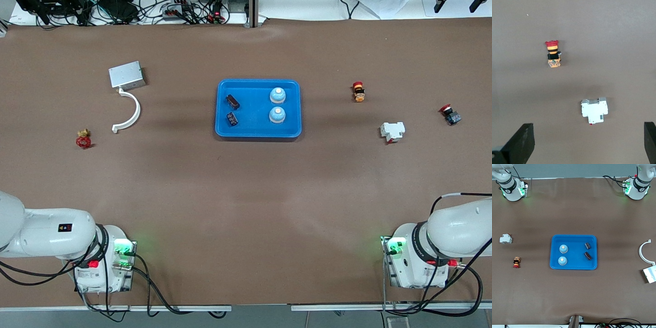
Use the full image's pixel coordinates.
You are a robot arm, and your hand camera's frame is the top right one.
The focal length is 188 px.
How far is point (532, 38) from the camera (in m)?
0.564
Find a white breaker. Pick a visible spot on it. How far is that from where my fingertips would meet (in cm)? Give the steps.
Where the fingertips would meet: pixel (588, 125), depth ≈ 16.4 cm
White breaker: pixel (593, 110), depth ≈ 56.2 cm
Ahead = object depth − fingertip depth = 56.2 − 16.4 = 39.8 cm
Right of the fingertips ≈ -1.3 cm
Down from the fingertips ≈ 9.8 cm
Total distance = √(ahead² + right² + down²) = √(39.8² + (-1.3)² + 9.8²) = 41.0 cm
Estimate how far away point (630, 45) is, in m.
0.577
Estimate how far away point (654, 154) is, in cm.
12.0
